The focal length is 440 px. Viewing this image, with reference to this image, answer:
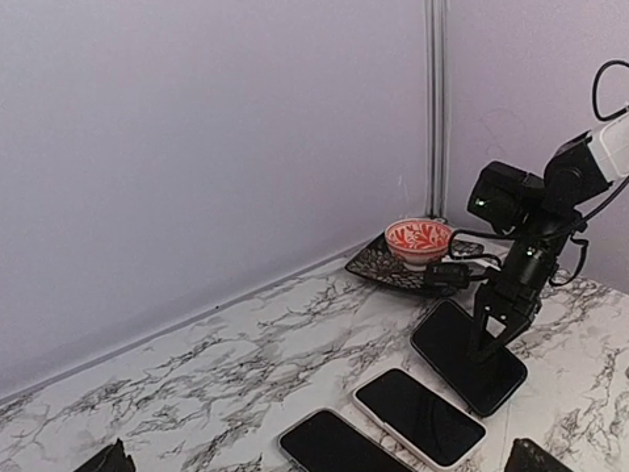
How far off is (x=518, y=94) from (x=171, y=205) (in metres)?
0.649

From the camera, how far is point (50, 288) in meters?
0.533

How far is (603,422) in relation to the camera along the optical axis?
0.395 metres

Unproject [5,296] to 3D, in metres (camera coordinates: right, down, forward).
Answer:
(-0.415, 0.079, 0.493)

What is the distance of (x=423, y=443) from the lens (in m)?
0.406

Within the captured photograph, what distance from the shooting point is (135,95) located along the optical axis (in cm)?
54.2

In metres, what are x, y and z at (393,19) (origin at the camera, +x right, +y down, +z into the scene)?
(0.152, -0.418, 0.778)

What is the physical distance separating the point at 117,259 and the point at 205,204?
0.511 feet

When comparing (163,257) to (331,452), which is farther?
(163,257)

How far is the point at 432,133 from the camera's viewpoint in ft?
3.023

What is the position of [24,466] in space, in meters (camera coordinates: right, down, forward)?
(-0.340, 0.267, 0.392)

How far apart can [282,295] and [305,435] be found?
0.984 ft

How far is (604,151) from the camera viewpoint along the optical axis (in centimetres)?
36.8

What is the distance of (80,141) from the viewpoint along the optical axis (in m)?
0.513

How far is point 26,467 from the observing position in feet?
1.281

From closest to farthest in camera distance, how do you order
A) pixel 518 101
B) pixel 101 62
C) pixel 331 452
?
pixel 331 452
pixel 101 62
pixel 518 101

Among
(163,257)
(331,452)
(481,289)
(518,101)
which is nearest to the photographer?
(331,452)

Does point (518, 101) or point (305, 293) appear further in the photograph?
point (518, 101)

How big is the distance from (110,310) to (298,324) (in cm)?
27.9

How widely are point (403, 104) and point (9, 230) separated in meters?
0.730

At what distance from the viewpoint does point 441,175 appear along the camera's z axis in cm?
96.0

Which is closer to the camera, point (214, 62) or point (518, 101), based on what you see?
point (214, 62)

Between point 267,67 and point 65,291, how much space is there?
44.6 cm
